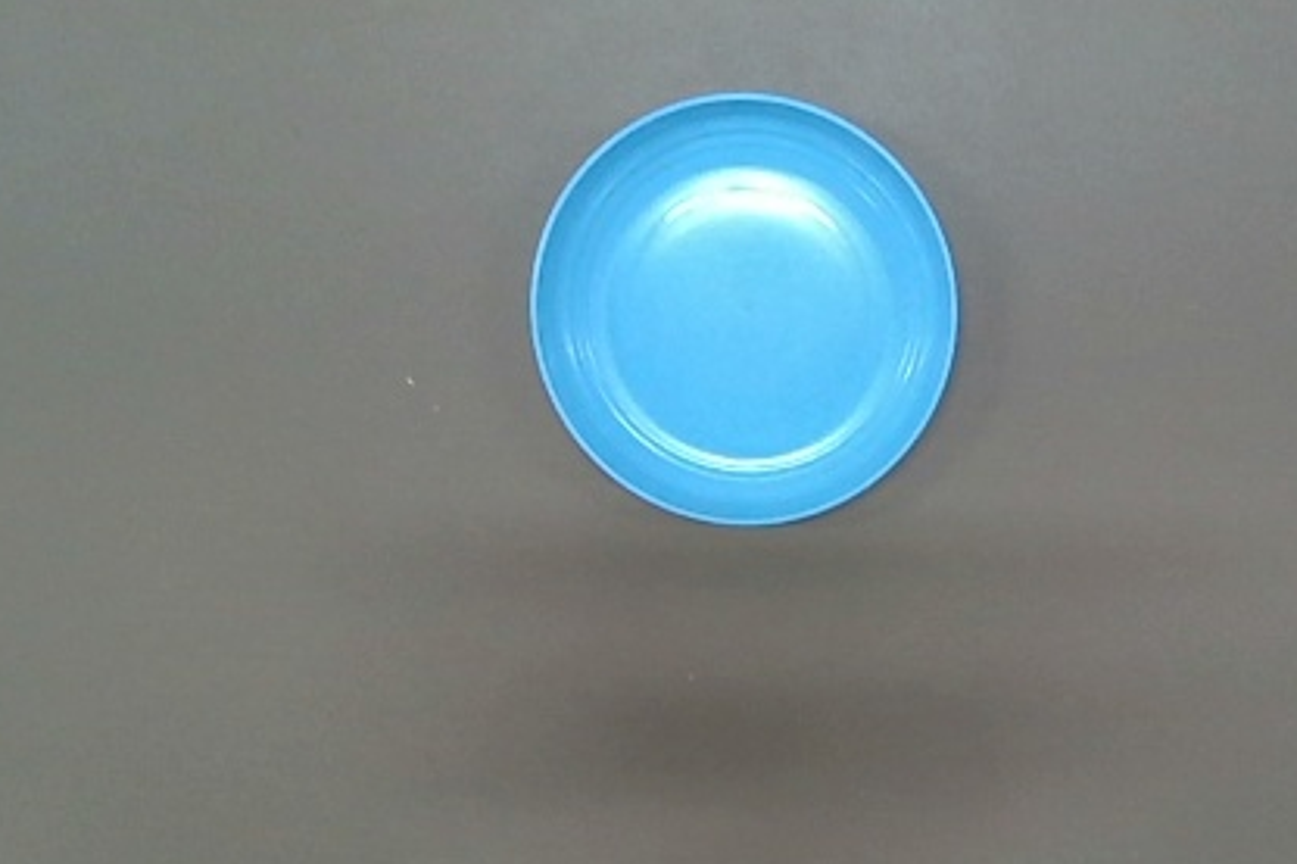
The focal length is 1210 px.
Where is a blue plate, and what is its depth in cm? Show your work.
Pixel: (740, 294)
Edges: (745, 95), (745, 522)
Apparent size = 522 - 95 = 427 px
Real size ~ 19.6 cm
Distance from the camera = focal length * real size / apparent size = 1210 * 19.6 / 427 = 55.5 cm
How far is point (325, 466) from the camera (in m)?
0.600
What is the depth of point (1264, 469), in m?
0.601
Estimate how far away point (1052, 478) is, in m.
0.602
